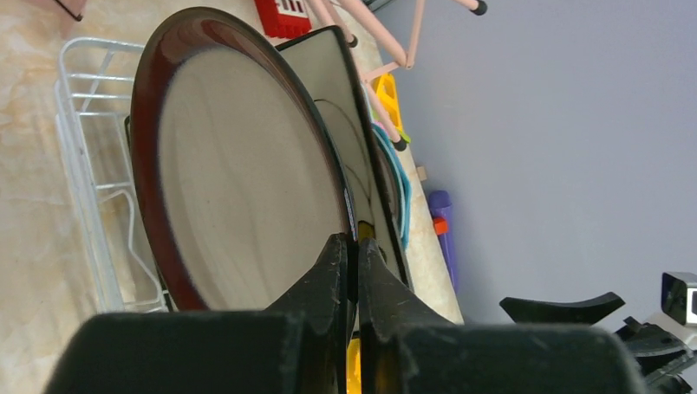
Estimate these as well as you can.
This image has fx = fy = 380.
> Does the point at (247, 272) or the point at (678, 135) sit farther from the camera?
the point at (678, 135)
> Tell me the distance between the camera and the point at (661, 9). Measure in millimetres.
roughly 520 mm
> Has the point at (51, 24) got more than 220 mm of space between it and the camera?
yes
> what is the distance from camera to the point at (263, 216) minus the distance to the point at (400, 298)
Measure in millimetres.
roughly 105 mm
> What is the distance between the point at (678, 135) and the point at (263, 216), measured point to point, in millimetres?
roughly 649 mm
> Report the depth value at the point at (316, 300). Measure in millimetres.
roughly 83 mm
